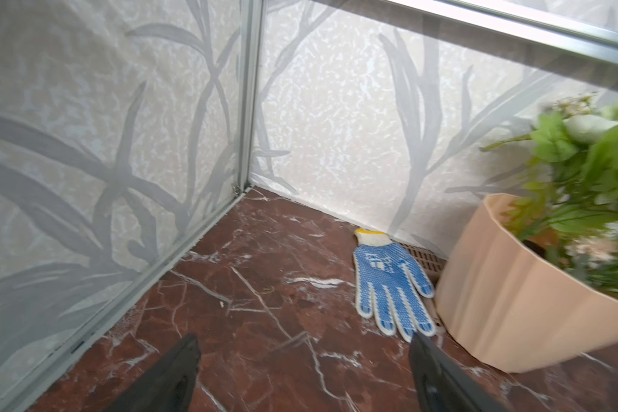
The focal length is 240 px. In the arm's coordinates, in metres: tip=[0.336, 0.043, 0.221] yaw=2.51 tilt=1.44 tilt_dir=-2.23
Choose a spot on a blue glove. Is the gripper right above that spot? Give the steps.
Blue glove: at (390, 288)
Spot straight below the gripper: below the picture
Error right in the picture: about 0.205 m
Error up in the picture: about 0.221 m
Picture right, in the arm's axes = (cos(yaw), sin(yaw)) = (cos(2.51), sin(2.51)) = (-0.807, 0.590)
Picture up, in the arm's axes = (-sin(yaw), cos(yaw)) = (-0.590, -0.807)
Move = error right * picture right + error up * picture up = 0.205 * (-0.807, 0.590) + 0.221 * (-0.590, -0.807) = (-0.296, -0.057) m
Goal = tip + move = (0.336, 0.043) + (-0.296, -0.057) = (0.040, -0.014) m
Length of the move = sqrt((-0.296)^2 + (-0.057)^2) = 0.301 m
Lined up (within 0.02 m)? 0.301 >= 0.02, so no
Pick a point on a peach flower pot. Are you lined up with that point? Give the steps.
Peach flower pot: at (515, 300)
Spot straight below the gripper: below the picture
Error right in the picture: about 0.277 m
Error up in the picture: about 0.125 m
Picture right, in the arm's axes = (cos(yaw), sin(yaw)) = (cos(2.51), sin(2.51)) = (-0.807, 0.590)
Picture up, in the arm's axes = (-sin(yaw), cos(yaw)) = (-0.590, -0.807)
Move = error right * picture right + error up * picture up = 0.277 * (-0.807, 0.590) + 0.125 * (-0.590, -0.807) = (-0.297, 0.063) m
Goal = tip + move = (0.336, 0.043) + (-0.297, 0.063) = (0.039, 0.106) m
Length of the move = sqrt((-0.297)^2 + 0.063^2) = 0.304 m
Lined up (within 0.02 m)? 0.304 >= 0.02, so no
